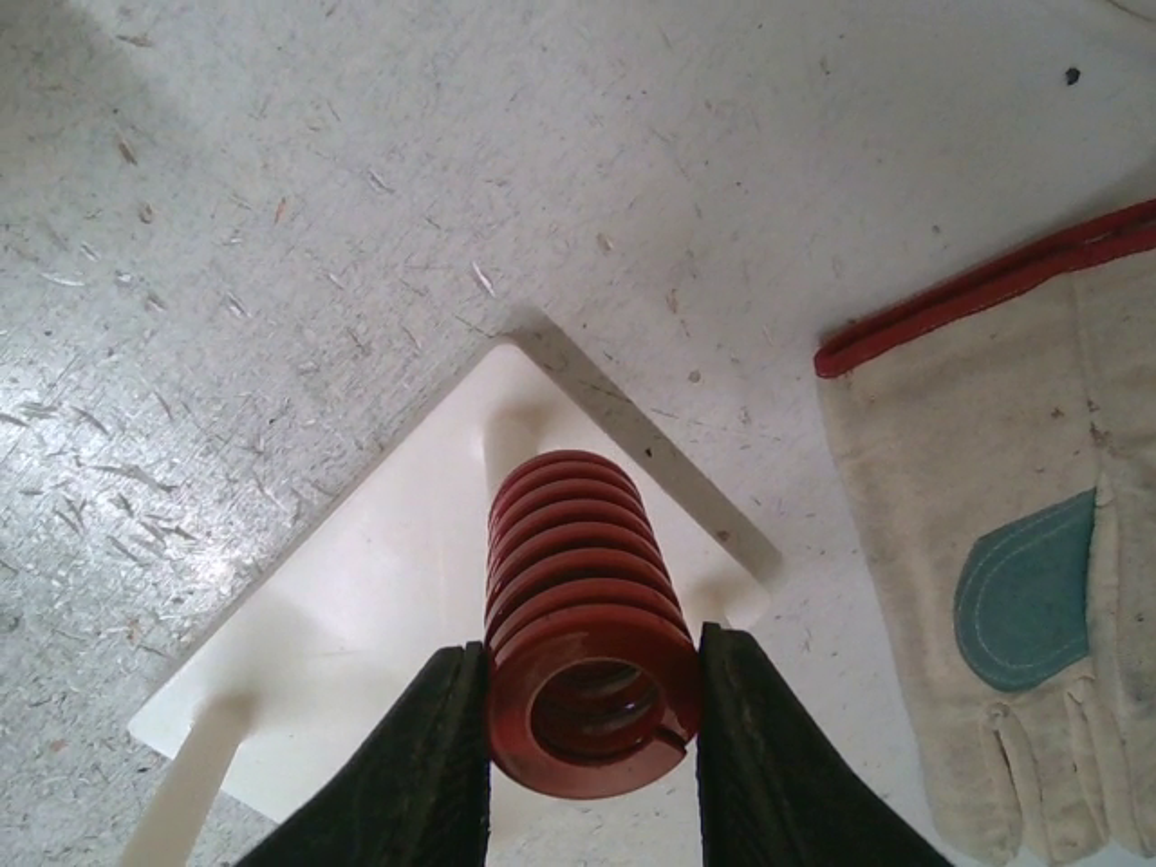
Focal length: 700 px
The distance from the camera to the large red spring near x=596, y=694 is 9.8 cm.
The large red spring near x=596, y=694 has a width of 2.7 cm.
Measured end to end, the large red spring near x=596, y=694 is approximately 5.7 cm.
